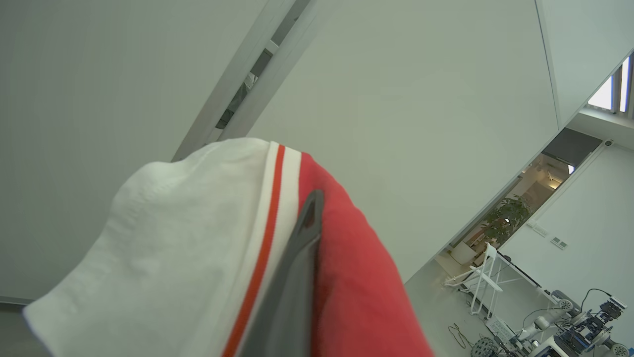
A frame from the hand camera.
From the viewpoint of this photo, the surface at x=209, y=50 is 37 cm away.
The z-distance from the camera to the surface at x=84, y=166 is 39 cm.
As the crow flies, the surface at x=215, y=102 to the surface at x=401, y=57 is 38 cm.
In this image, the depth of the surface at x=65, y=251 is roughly 44 cm.
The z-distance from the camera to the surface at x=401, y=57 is 50 cm.
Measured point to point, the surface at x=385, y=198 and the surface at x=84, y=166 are 68 cm apart.
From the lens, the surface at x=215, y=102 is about 42 cm away.
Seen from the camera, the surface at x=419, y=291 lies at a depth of 243 cm.
